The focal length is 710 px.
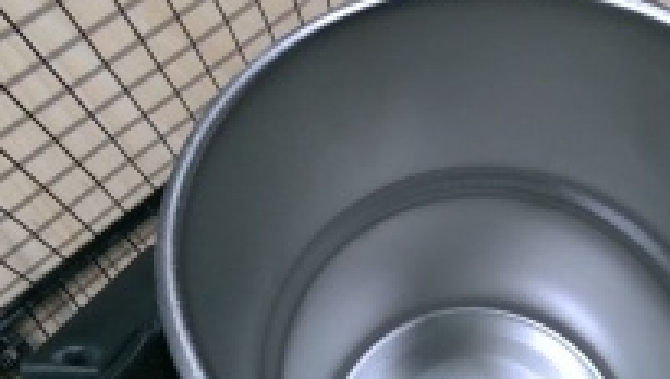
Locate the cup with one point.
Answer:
(521, 298)

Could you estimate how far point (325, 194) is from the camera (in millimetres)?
100

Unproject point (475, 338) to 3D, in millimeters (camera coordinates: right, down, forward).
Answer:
(26, 27, 127)

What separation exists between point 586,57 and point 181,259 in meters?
0.06

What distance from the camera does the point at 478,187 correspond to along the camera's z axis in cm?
11.3

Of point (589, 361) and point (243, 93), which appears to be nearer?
point (243, 93)

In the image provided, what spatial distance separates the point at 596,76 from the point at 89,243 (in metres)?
0.22

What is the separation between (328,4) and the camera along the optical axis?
12.35 inches

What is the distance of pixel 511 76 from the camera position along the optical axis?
0.10 m

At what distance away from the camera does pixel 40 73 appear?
0.32 meters

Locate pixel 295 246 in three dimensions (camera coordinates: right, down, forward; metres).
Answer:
(-0.005, 0.008, 0.100)

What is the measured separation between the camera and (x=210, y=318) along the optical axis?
78 millimetres

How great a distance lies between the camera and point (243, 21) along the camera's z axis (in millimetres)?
318

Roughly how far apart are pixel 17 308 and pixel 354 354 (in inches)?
6.97

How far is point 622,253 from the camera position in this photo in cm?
10.5

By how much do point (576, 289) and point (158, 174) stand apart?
0.20 meters

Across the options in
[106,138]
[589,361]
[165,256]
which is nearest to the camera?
[165,256]

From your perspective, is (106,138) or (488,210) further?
(106,138)
